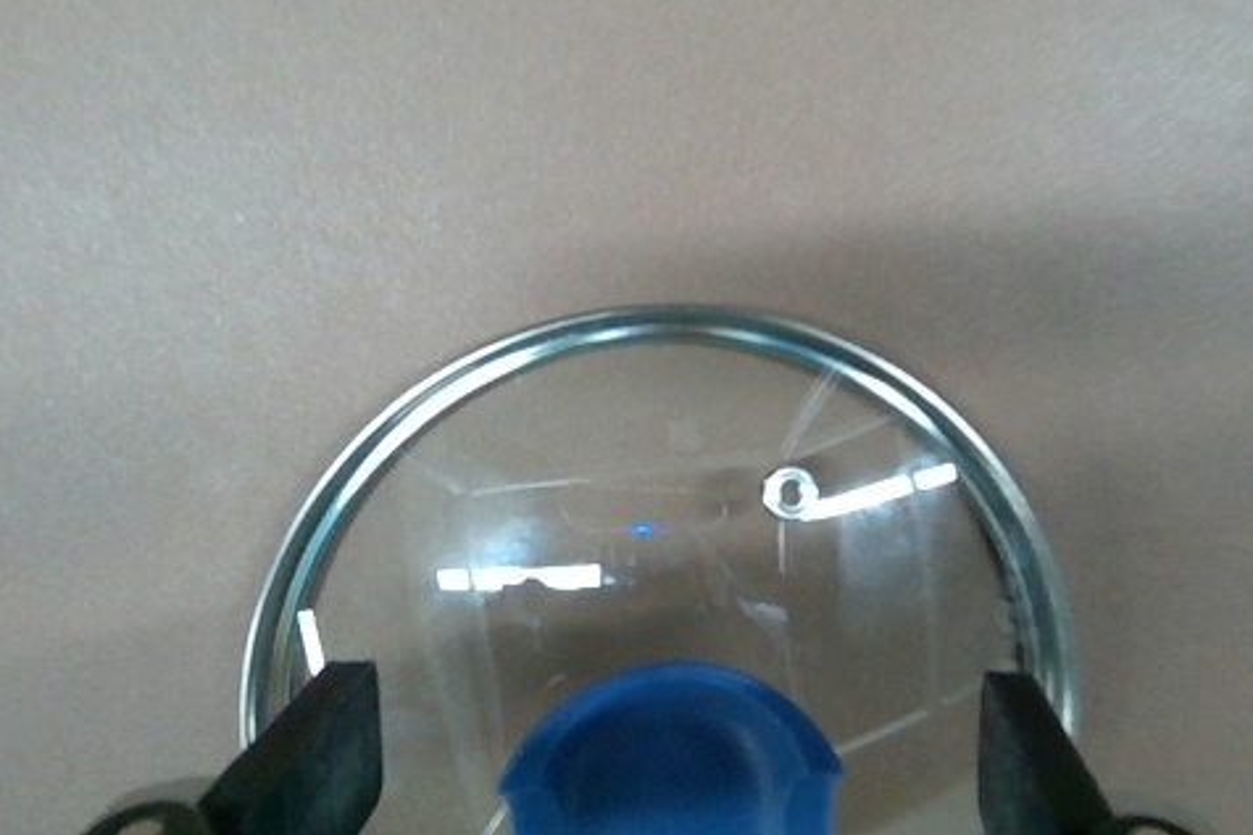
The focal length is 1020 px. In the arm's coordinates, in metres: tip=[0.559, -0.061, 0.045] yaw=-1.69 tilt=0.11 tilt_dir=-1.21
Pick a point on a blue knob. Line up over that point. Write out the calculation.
Blue knob: pixel (672, 823)
Where the gripper would land: (680, 713)
Offset right in the picture: about -0.002 m
Offset up in the picture: about -0.018 m
Picture right, in the arm's axes = (cos(yaw), sin(yaw)) = (cos(-1.69), sin(-1.69)) = (-0.119, -0.993)
Picture up, in the arm's axes = (-sin(yaw), cos(yaw)) = (0.993, -0.119)
Move = offset right * picture right + offset up * picture up = -0.002 * (-0.119, -0.993) + (-0.018) * (0.993, -0.119) = (-0.018, 0.004) m
Target = tip + move = (0.559, -0.061) + (-0.018, 0.004) = (0.541, -0.057) m
Length of the move = sqrt((-0.018)^2 + 0.004^2) = 0.018 m
Lined up before moving (within 0.02 m)? 0.018 < 0.02, so yes
